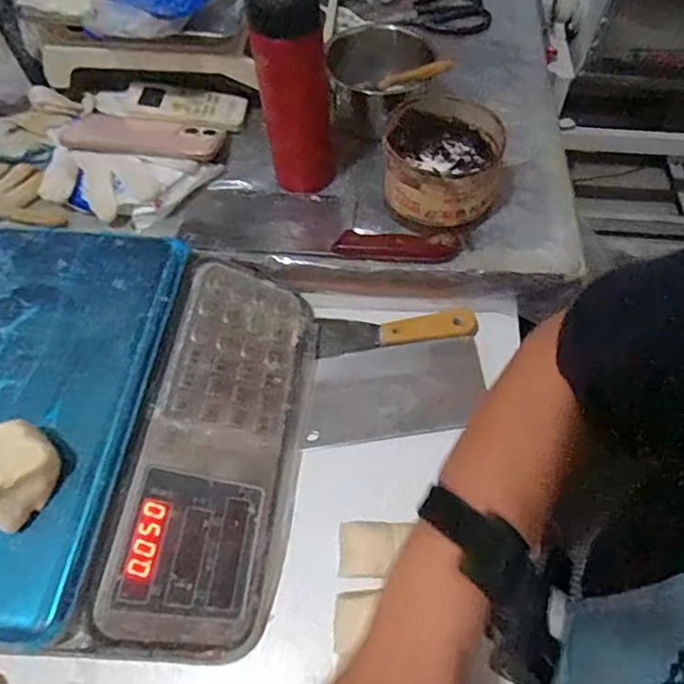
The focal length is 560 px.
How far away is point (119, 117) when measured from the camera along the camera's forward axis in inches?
26.31

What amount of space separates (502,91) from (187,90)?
40.0cm

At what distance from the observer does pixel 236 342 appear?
54.0 centimetres

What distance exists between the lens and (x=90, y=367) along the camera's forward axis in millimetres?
478

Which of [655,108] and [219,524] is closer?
[219,524]

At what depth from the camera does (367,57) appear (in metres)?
0.674

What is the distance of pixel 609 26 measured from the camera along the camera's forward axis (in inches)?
45.19

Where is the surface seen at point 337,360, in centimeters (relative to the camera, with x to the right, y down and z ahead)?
(-0.3, 1.7, 58.2)

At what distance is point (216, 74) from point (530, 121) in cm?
39.6

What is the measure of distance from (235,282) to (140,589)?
0.868 feet

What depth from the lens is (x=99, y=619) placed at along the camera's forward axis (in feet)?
1.365

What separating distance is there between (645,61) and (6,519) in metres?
1.533

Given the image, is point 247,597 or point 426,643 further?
point 247,597

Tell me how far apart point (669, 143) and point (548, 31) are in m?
0.452

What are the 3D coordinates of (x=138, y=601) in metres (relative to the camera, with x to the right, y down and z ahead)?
(-0.140, 0.180, 0.432)

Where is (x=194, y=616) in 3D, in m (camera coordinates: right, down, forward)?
(-0.105, 0.197, 0.445)

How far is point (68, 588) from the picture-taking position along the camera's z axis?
16.19 inches

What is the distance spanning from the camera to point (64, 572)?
0.414 metres

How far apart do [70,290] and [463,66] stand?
1.787 ft

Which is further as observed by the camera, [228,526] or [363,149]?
[363,149]

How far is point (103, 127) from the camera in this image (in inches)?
26.60

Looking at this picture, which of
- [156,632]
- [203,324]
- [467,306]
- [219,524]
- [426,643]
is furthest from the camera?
[467,306]

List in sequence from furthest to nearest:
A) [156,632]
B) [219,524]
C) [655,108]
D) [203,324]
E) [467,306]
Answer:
[655,108], [467,306], [203,324], [219,524], [156,632]
